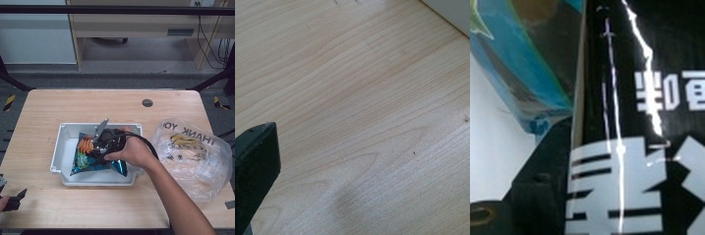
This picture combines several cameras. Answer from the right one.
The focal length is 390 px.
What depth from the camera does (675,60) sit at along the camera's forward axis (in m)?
0.06

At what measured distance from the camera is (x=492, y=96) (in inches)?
6.78

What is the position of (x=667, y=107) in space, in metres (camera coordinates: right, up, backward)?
(0.012, 0.002, -0.059)

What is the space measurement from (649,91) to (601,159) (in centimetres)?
1.3

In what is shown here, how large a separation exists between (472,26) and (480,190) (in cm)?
8.8

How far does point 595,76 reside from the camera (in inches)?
2.44

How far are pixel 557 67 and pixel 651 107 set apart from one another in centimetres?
3.5

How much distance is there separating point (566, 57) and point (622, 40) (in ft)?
0.08

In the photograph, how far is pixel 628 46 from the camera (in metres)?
0.06

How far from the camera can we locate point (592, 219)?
0.06m

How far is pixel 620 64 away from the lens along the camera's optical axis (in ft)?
0.20

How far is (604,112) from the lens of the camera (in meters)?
0.06

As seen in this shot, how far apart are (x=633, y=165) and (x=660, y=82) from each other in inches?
0.53

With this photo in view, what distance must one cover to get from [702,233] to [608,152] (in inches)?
0.74

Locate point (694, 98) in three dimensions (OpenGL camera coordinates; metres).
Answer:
(0.017, 0.003, -0.059)

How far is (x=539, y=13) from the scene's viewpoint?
2.98 inches

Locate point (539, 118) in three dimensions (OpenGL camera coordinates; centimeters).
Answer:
(-1.4, 0.0, -12.7)

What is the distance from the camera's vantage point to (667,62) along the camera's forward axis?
2.35 inches
